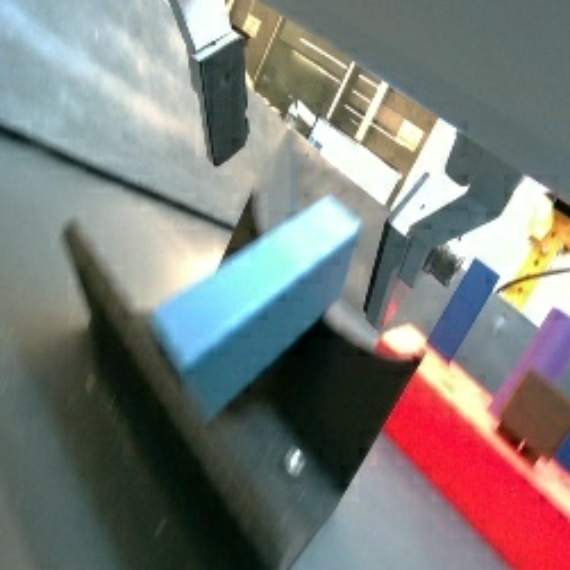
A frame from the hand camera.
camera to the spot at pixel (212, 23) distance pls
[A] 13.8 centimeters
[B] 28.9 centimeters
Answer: A
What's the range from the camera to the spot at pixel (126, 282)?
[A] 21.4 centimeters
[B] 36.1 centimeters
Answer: A
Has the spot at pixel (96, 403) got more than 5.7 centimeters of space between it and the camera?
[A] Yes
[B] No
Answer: A
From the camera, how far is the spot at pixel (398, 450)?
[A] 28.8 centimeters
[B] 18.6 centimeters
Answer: A
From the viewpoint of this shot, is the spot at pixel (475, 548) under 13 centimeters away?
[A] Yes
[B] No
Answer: B
